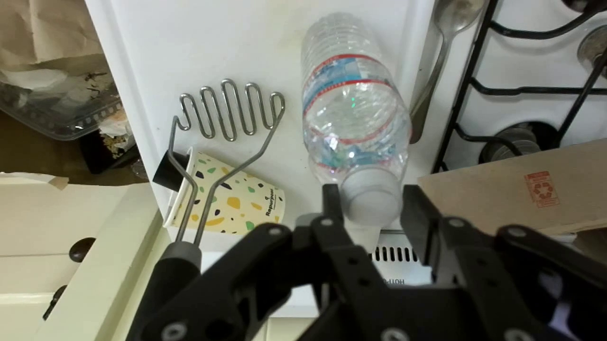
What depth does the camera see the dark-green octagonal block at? Dark-green octagonal block not visible
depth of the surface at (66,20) About 0.457 m
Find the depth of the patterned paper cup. About 0.339 m
